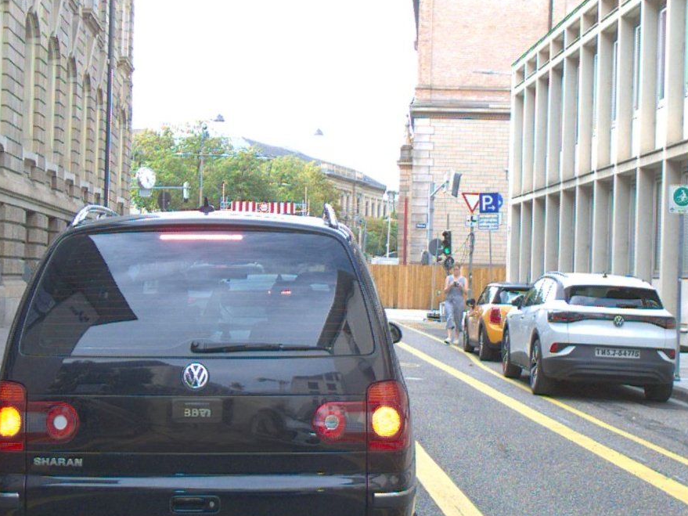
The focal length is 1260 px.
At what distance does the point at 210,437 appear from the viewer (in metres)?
4.66

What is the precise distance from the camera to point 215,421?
4.67 meters

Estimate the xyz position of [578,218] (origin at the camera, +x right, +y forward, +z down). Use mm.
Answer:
(6491, 35491, -1058)

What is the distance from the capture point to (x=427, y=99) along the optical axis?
65.0 meters

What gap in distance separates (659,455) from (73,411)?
7940 millimetres

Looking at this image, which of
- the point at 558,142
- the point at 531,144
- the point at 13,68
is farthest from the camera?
the point at 531,144

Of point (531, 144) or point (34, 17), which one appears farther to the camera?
point (531, 144)

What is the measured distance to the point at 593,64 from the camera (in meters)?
35.5

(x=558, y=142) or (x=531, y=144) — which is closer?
(x=558, y=142)

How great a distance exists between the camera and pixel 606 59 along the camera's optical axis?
33595 millimetres

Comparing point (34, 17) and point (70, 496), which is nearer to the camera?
point (70, 496)

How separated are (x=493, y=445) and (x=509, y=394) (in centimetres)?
541

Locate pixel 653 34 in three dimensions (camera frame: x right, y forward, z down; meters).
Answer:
(7.14, 29.65, -4.93)

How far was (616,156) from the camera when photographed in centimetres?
3164

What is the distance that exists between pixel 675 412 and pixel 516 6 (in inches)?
2030

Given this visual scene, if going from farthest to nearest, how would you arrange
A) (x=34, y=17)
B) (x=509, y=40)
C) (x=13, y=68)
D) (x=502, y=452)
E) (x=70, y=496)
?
(x=509, y=40) > (x=34, y=17) > (x=13, y=68) > (x=502, y=452) > (x=70, y=496)

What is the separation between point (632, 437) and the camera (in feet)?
41.8

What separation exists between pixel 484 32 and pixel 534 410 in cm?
5196

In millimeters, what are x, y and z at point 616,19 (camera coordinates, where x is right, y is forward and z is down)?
(6820, 32164, -5705)

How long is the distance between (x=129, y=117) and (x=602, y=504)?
45262 mm

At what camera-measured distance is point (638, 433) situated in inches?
517

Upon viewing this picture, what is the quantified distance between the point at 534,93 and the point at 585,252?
9.47m

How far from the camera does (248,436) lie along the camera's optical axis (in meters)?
4.68
